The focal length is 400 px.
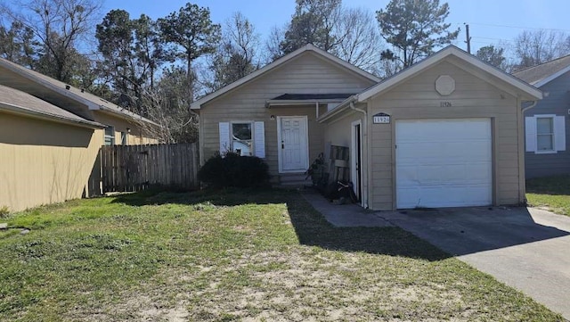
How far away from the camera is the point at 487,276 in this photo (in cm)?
435

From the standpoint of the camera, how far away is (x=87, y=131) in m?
13.6

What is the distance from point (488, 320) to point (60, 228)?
6818 millimetres

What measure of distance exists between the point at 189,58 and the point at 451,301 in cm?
3050

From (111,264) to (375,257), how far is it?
331 centimetres

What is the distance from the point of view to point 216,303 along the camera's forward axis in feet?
12.2

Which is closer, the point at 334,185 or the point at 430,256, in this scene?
the point at 430,256

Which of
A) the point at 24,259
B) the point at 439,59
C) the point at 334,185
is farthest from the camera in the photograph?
the point at 334,185

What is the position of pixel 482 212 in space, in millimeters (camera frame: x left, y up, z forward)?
(-4167, -1091, 8414)

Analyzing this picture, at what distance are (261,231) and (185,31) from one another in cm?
2795

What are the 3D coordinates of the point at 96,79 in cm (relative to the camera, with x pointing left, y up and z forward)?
(1445, 622, 3056)

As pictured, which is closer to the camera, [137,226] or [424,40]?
[137,226]

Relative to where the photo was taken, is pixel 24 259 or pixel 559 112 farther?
pixel 559 112

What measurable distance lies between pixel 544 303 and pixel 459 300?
2.45ft

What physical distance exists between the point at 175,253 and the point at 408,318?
3.27m

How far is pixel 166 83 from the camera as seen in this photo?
28094 mm

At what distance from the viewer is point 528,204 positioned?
935 cm

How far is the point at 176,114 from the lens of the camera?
2525cm

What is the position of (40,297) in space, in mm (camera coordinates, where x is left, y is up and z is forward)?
(2387, -1330, 3889)

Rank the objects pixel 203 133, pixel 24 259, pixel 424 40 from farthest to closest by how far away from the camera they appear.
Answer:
pixel 424 40, pixel 203 133, pixel 24 259

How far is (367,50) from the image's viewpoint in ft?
108

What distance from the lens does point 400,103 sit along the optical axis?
8961mm

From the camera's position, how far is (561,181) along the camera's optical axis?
13.1 m
